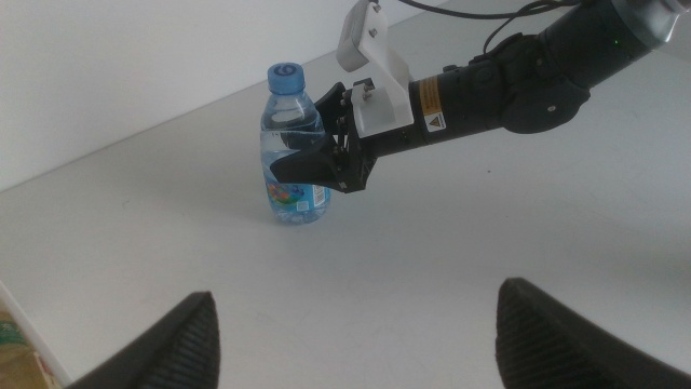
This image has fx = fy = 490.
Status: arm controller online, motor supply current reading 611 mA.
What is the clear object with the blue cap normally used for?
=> It is normally used for holding drinking water.
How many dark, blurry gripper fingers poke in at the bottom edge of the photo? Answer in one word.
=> Two
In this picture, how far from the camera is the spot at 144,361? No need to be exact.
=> About 8 cm
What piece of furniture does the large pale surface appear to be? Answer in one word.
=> Table
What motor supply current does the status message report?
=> 611 mA
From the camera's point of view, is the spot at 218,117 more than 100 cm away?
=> No
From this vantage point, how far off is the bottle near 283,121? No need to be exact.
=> About 43 cm
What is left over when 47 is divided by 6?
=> The remainder is 5.
